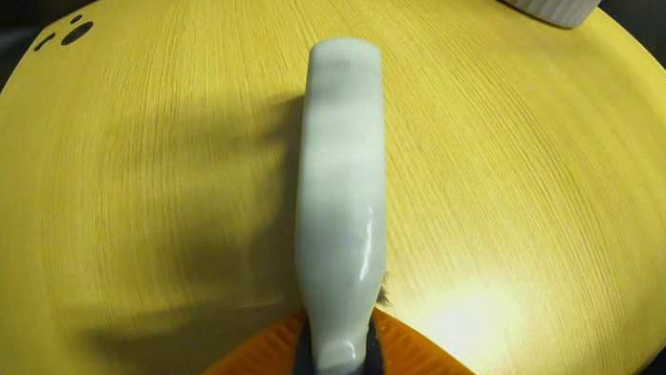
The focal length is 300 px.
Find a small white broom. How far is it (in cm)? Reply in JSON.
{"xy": [340, 185], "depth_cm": 11.5}
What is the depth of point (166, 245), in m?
0.150
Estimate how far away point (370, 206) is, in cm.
11.4
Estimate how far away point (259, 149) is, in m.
0.174
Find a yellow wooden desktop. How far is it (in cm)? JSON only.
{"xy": [143, 185], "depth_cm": 16.5}
